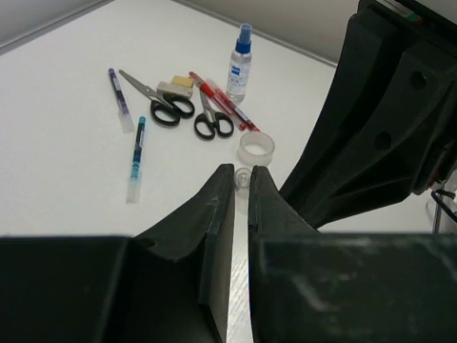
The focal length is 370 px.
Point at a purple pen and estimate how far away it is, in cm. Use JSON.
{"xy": [128, 127], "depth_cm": 52.3}
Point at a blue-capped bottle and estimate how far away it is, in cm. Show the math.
Location: (242, 53)
Edges: (234, 101), (247, 24)
Apparent span = sqrt((247 - 234)^2 + (101 - 24)^2) = 78 px
Real span: about 12.5 cm
Distance = focal length * real span / apparent span = 370 * 12.5 / 78 = 59.3 cm
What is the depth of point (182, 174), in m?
0.48
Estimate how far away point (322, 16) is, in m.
0.78
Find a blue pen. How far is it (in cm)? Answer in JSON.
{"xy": [134, 177], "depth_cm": 46.2}
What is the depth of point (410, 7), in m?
0.16
